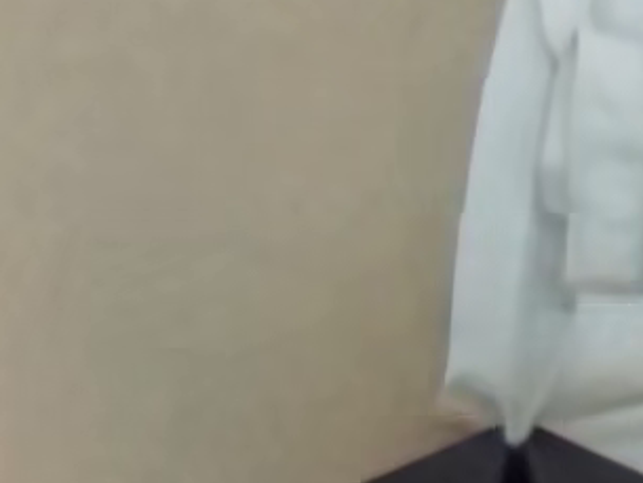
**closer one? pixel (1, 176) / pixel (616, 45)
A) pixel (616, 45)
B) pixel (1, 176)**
A)

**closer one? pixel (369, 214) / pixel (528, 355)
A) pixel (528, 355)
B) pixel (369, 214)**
A)

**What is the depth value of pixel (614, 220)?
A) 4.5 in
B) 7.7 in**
B)

